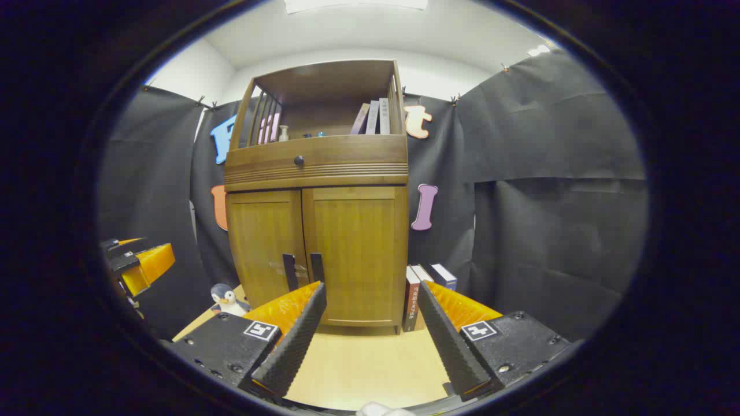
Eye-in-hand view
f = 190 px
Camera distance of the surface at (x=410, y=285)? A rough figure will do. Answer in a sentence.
Along the camera's viewing axis, the surface at (x=410, y=285) is 52 centimetres out.
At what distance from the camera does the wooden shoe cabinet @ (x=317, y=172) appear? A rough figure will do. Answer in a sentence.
Looking through the camera, the wooden shoe cabinet @ (x=317, y=172) is about 43 centimetres away.
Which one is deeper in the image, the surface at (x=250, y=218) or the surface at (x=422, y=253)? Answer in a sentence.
Out of the surface at (x=422, y=253) and the surface at (x=250, y=218), the one further from the camera is the surface at (x=422, y=253).
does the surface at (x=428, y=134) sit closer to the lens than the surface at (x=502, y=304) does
nope
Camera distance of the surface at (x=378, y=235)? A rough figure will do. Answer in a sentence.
The surface at (x=378, y=235) lies at roughly 46 centimetres from the camera.
